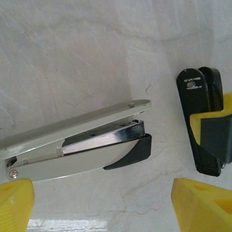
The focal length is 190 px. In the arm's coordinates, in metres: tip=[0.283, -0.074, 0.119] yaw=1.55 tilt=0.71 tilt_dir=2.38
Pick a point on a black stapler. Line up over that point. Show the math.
Black stapler: pixel (203, 121)
Spot straight below the gripper: (57, 163)
Offset right in the picture ≈ 0.160 m
Offset up in the picture ≈ 0.036 m
Picture right, in the arm's axes = (cos(yaw), sin(yaw)) = (cos(1.55), sin(1.55)) = (0.021, 1.000)
Picture up, in the arm's axes = (-sin(yaw), cos(yaw)) = (-1.000, 0.021)
Move = offset right × picture right + offset up × picture up = 0.160 × (0.021, 1.000) + 0.036 × (-1.000, 0.021) = (-0.033, 0.161) m
Target = tip + move = (0.283, -0.074) + (-0.033, 0.161) = (0.250, 0.087) m
Distance to move = √((-0.033)² + 0.161²) = 0.164 m
Already lined up (within 0.02 m)? 0.164 ≥ 0.02, so no
